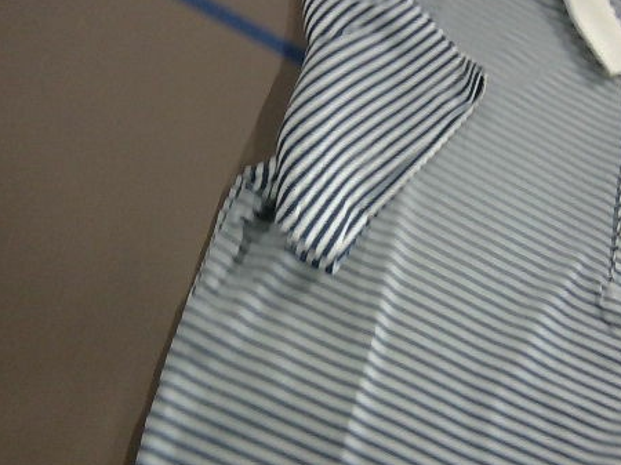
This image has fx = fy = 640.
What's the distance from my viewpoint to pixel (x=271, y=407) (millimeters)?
Its depth is about 285 mm.

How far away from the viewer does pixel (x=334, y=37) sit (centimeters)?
Looks like 35.1 cm.

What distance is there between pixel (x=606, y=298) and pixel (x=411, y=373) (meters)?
0.127 m

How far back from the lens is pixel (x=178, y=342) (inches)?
Close to 11.2 in.

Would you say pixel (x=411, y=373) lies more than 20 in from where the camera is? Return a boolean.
false

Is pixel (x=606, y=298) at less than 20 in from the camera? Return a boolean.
true

